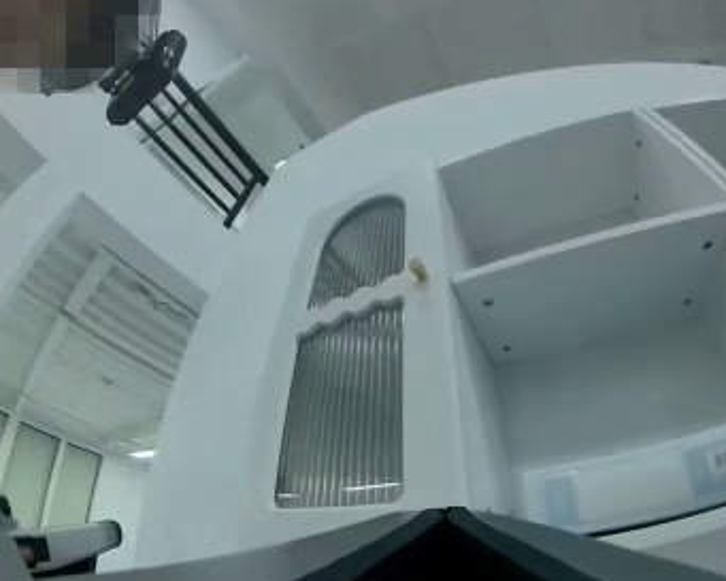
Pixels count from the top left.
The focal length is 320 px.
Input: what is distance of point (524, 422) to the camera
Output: 0.450 m
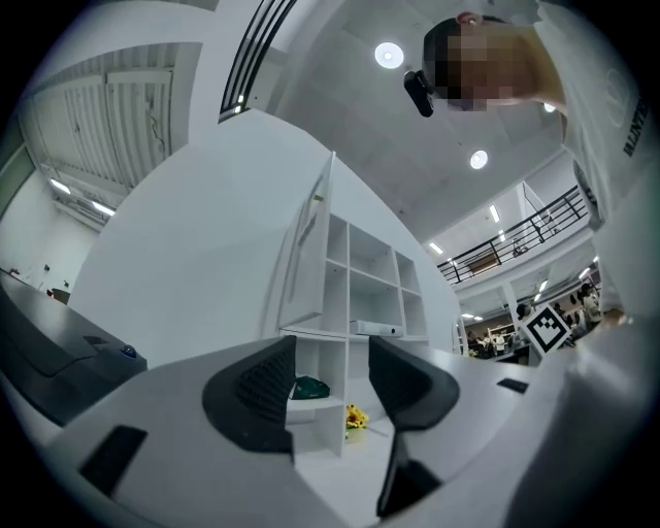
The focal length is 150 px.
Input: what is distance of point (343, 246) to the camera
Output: 0.847 m
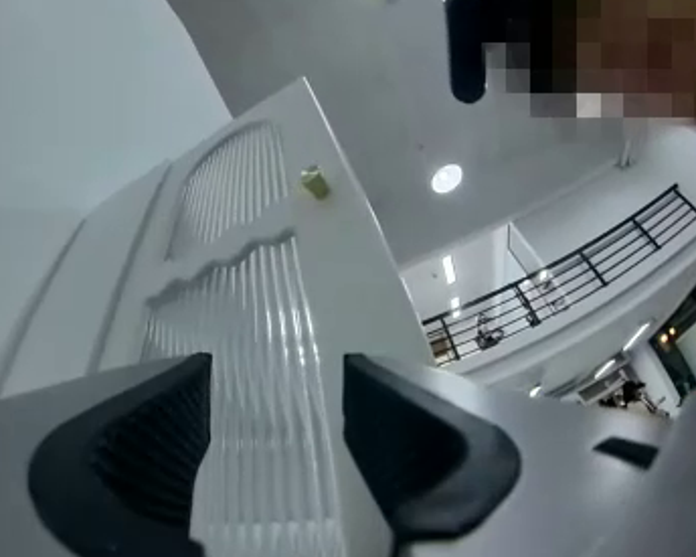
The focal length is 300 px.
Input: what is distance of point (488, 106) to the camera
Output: 4.599 m
